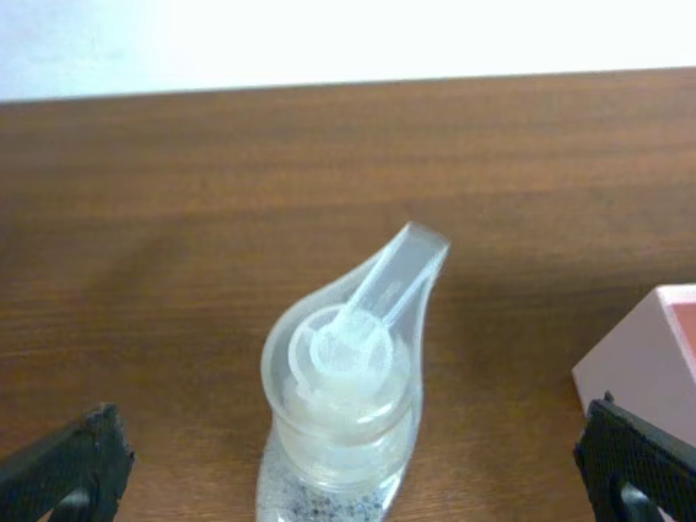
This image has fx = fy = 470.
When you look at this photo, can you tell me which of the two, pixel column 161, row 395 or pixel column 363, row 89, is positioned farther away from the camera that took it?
pixel column 363, row 89
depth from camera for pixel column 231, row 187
about 14.3 inches
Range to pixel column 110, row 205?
about 14.1 inches
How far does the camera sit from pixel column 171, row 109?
about 16.6 inches
